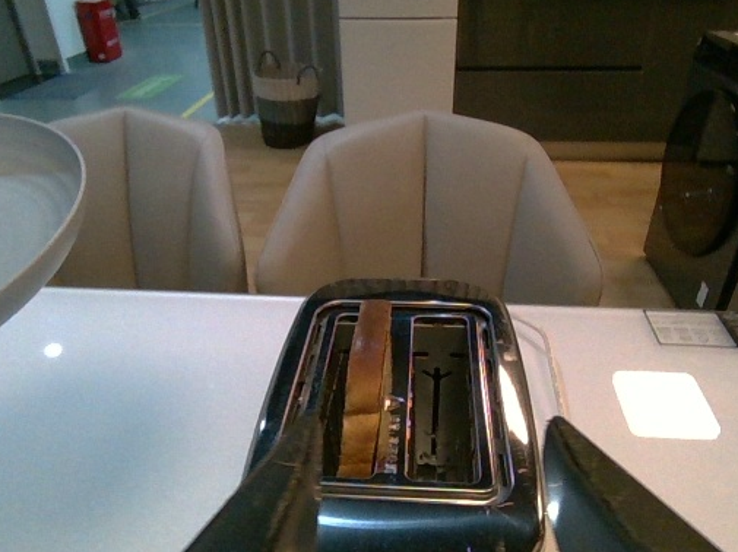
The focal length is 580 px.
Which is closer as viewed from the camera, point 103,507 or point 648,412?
point 103,507

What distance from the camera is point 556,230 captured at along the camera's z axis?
0.85 metres

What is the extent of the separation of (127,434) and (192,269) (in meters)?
0.45

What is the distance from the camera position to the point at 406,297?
42.9 centimetres

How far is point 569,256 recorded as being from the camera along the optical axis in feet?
2.73

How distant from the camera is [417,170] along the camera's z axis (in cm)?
92.9

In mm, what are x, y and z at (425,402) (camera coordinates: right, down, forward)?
(43, 95, 431)

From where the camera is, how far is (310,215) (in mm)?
882

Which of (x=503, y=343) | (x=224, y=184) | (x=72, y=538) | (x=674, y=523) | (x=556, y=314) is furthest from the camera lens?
(x=224, y=184)

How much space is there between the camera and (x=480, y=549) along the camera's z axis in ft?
0.84

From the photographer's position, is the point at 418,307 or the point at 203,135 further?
the point at 203,135

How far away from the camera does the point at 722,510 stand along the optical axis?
19.31 inches

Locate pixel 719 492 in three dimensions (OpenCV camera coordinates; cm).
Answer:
(31.8, 19.6, 50.7)

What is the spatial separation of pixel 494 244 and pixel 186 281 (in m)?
0.53

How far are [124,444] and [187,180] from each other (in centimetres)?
51.6

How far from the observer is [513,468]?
0.967 ft

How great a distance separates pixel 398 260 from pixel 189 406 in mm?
441

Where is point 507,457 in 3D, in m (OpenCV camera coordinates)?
(0.073, 0.096, 0.301)

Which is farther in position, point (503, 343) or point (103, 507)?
point (103, 507)

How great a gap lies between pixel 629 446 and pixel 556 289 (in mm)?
332

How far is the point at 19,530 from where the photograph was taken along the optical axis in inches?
19.18

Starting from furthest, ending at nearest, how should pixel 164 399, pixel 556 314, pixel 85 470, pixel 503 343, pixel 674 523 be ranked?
1. pixel 556 314
2. pixel 164 399
3. pixel 85 470
4. pixel 503 343
5. pixel 674 523

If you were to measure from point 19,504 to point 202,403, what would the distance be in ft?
0.60
